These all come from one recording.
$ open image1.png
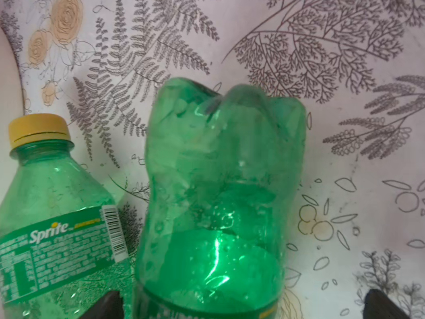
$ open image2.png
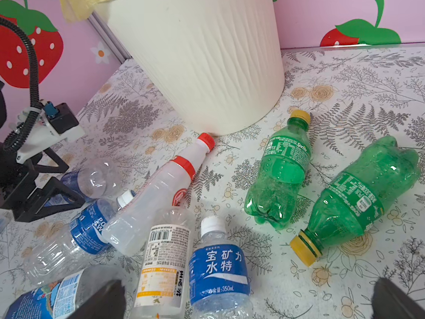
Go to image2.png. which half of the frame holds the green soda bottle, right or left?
Right
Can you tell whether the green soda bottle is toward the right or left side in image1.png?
Left
